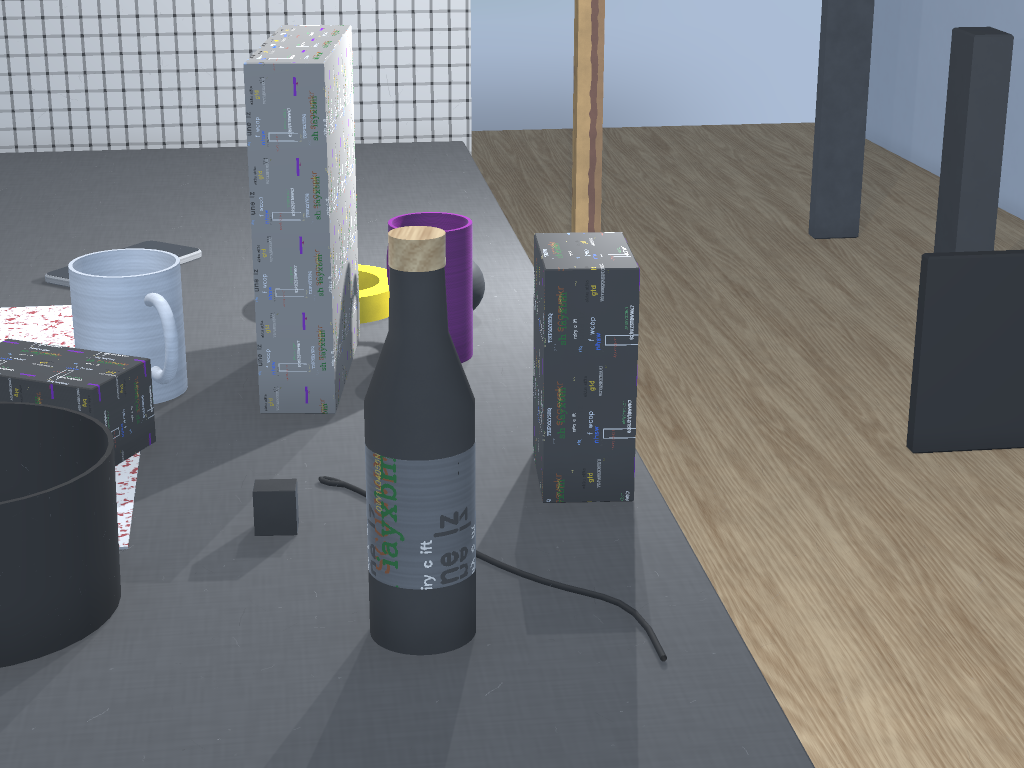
* **the mug at (x=132, y=311) depth value:** 1317 millimetres.
* **farther from viewpoint the box at (x=585, y=366) vs the bottle at (x=420, y=463):** The box.
* **the bottle at (x=420, y=463) to the box at (x=585, y=366) dist:** 235 millimetres.
* **farther-by the spot at (x=973, y=254) vs the spot at (x=594, y=384):** 1859 millimetres.
* **spatial distance the spot at (x=35, y=371) to the spot at (x=97, y=422):** 205 millimetres.
* **the spot at (x=35, y=371) depth:** 1222 millimetres.
* **depth at the spot at (x=97, y=422):** 1038 millimetres.
